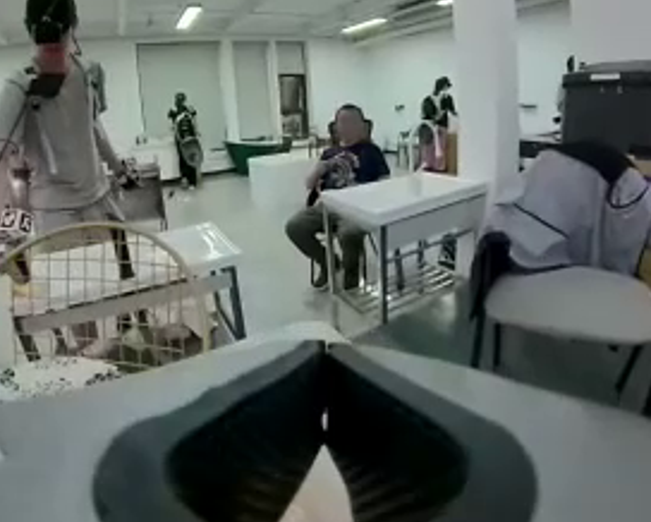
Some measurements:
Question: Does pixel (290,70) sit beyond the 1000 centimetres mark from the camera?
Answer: nope

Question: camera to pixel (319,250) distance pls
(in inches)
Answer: 89.3 inches

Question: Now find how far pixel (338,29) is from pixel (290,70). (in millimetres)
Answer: 970 millimetres

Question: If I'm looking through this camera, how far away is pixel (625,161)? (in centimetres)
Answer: 82.6 centimetres

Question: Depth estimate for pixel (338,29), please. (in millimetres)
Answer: 4593 millimetres

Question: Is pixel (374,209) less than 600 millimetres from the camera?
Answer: nope

